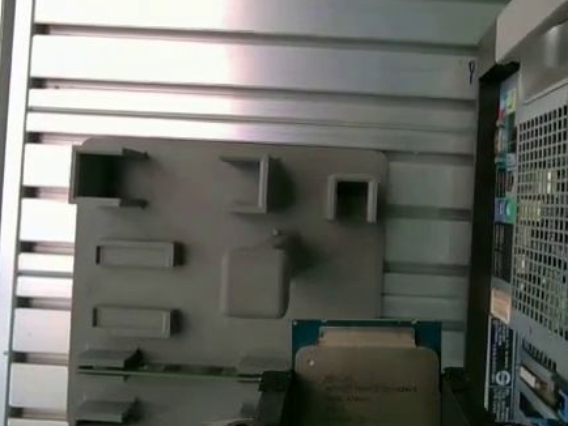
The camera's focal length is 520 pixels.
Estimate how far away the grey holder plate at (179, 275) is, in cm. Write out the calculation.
Real size ≈ 21.9 cm
Edges: (72, 285), (383, 291)
Apparent size = √((383 − 72)² + (291 − 285)²) = 311 px
Distance from the camera = focal length × real size ÷ apparent size = 520 × 21.9 ÷ 311 = 36.6 cm
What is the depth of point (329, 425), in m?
0.150
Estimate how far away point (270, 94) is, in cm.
37.5
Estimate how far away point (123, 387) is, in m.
0.362
